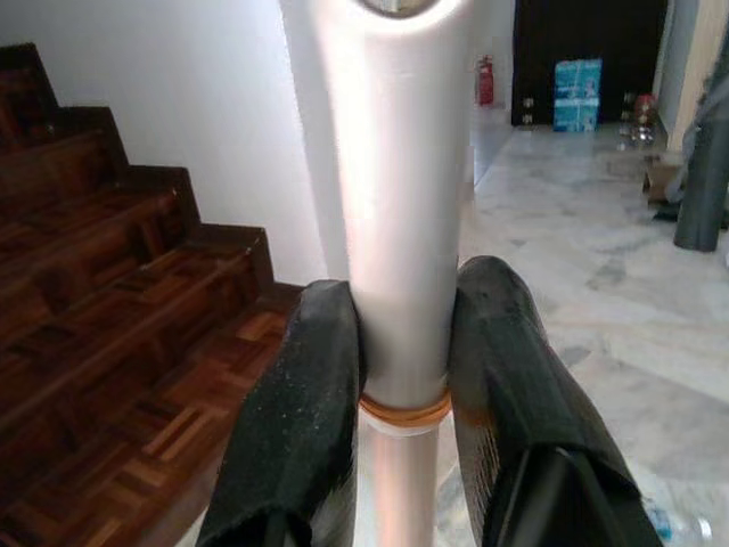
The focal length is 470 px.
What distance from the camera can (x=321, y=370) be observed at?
6.7cm

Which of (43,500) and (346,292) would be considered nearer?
(346,292)

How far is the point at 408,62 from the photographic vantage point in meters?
0.061

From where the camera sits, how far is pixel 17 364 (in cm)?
87.8

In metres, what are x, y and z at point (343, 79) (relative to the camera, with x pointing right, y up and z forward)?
(-0.004, 0.028, 0.066)

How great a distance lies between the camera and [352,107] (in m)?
0.067

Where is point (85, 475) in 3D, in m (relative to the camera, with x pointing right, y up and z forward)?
(-0.511, -0.368, 0.837)

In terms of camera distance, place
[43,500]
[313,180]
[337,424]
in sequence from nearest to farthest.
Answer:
[337,424]
[43,500]
[313,180]

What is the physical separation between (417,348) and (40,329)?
112.2 centimetres

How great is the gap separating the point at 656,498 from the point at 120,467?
98.7cm

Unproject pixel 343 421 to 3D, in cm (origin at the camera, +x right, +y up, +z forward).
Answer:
(-0.3, -2.0, 6.1)

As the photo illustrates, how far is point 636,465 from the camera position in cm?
90.6

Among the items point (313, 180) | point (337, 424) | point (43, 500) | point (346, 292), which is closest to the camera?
point (337, 424)

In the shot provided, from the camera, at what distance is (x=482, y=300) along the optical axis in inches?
3.26

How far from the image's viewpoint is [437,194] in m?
0.072

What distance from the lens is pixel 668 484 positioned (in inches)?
34.22

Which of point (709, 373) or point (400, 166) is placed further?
point (709, 373)

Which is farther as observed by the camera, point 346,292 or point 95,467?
point 95,467

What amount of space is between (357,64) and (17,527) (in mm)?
1036

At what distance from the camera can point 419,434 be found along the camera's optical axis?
4.00 inches

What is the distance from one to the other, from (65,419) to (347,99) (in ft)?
3.302

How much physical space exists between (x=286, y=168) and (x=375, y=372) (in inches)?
39.65
